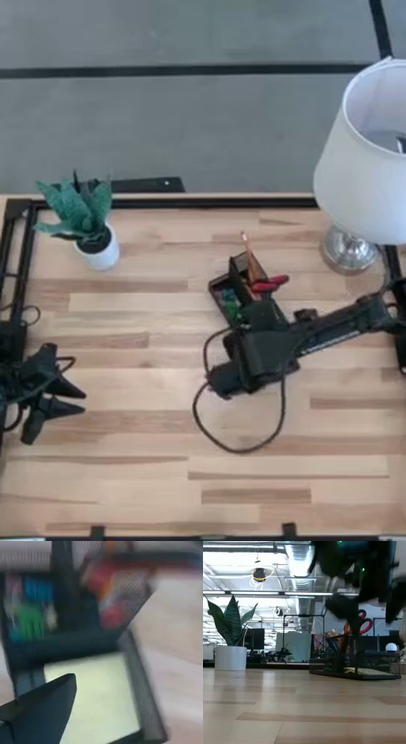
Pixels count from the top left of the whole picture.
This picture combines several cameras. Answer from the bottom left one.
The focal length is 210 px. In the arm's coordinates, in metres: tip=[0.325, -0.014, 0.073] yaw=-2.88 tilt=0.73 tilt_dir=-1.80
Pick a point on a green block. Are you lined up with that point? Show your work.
Green block: pixel (29, 620)
Going straight down, the gripper lands at: (103, 690)
Gap right in the image ≈ -0.070 m
Gap up in the image ≈ 0.056 m
Image right, in the arm's axes = (cos(yaw), sin(yaw)) = (cos(-2.88), sin(-2.88)) = (-0.966, -0.259)
Image up, in the arm's axes = (-sin(yaw), cos(yaw)) = (0.259, -0.966)
Move = gap right * image right + gap up * image up = -0.070 * (-0.966, -0.259) + 0.056 * (0.259, -0.966) = (0.082, -0.036) m
Target = tip + move = (0.325, -0.014) + (0.082, -0.036) = (0.407, -0.050) m
Distance to move = sqrt(0.082^2 + (-0.036)^2) = 0.090 m
Lined up (within 0.02 m)? 0.090 >= 0.02, so no
